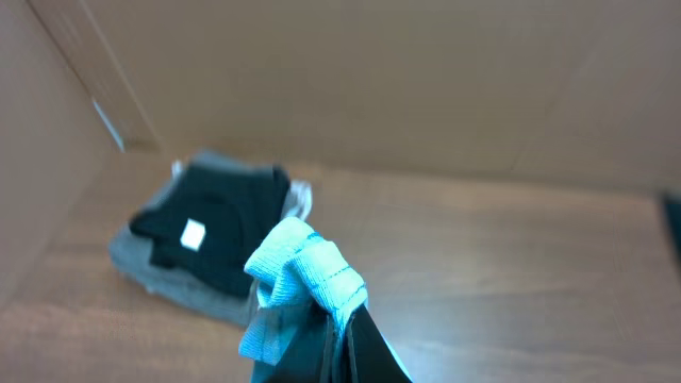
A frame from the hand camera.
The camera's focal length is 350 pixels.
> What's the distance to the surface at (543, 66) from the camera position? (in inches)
Looks like 22.9 in.
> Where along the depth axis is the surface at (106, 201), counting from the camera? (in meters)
Roughly 0.715 m.
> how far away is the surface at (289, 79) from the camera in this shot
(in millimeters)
It's 633 mm away.
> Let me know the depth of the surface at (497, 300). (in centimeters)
62.8 cm, roughly.
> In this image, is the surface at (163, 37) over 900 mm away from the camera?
No
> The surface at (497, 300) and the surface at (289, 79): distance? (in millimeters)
Around 555 mm.
